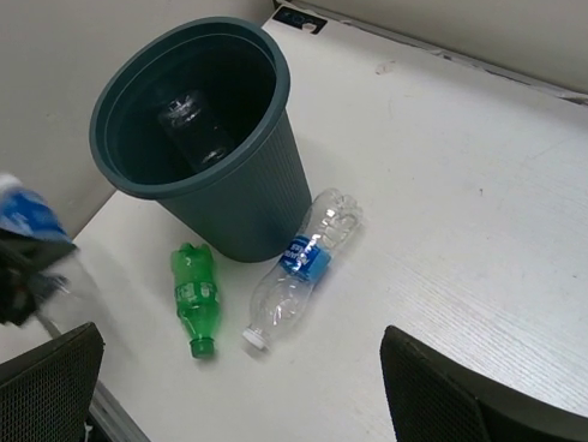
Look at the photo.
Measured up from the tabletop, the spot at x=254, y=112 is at 0.129 metres.
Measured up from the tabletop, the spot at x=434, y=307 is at 0.000 metres.
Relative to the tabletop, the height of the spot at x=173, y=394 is 0.000 metres.
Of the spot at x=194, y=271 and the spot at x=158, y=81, the spot at x=158, y=81 is higher.
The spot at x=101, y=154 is 0.240 metres above the tabletop.
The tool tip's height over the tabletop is 0.445 metres.
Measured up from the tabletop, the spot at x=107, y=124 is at 0.230 metres.
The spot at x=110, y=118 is 0.227 metres above the tabletop.
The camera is 0.579 metres above the tabletop.
